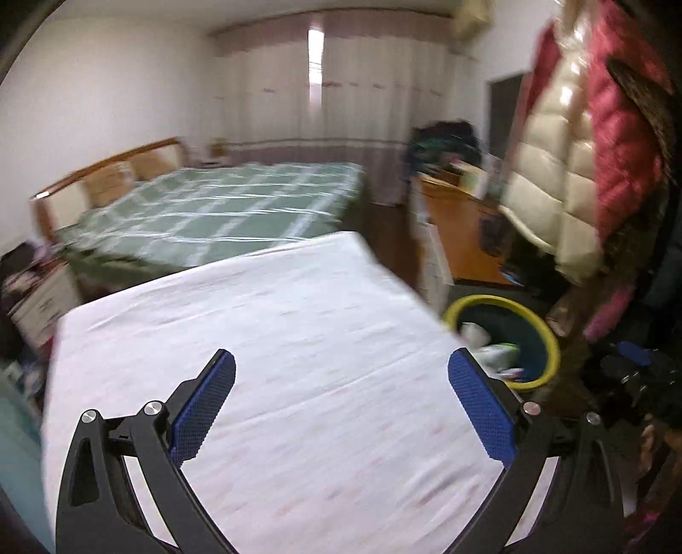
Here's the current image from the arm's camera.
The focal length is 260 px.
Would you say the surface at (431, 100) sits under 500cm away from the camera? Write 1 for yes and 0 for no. 1
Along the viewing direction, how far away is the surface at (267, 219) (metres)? 1.086m from the camera.
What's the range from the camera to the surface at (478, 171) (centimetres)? Around 147.3cm.
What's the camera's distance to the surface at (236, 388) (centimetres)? The surface at (236, 388) sits about 25.6cm away.
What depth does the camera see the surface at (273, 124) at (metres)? 2.703m.
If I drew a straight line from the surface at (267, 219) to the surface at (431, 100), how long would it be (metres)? roughly 2.528m
